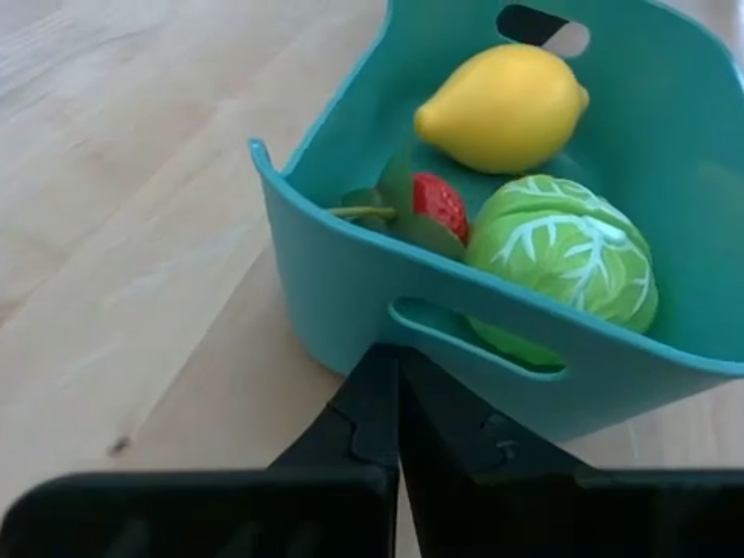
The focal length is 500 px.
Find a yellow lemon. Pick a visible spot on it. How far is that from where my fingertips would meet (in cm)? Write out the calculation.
Where the fingertips would meet: pixel (400, 372), depth: about 11.0 cm
Yellow lemon: pixel (502, 107), depth: about 16.3 cm
Forward = object depth - fingertip depth = 16.3 - 11.0 = 5.3 cm
Right of the fingertips: about 3.8 cm
Down from the fingertips: about -7.7 cm
Distance = sqrt(forward^2 + right^2 + down^2) = sqrt(5.3^2 + 3.8^2 + (-7.7)^2) = 10.1 cm
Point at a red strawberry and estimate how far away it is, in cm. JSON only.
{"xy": [439, 205], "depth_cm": 13.3}
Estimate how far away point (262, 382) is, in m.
0.128
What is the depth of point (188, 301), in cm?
14.0
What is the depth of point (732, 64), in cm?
14.1
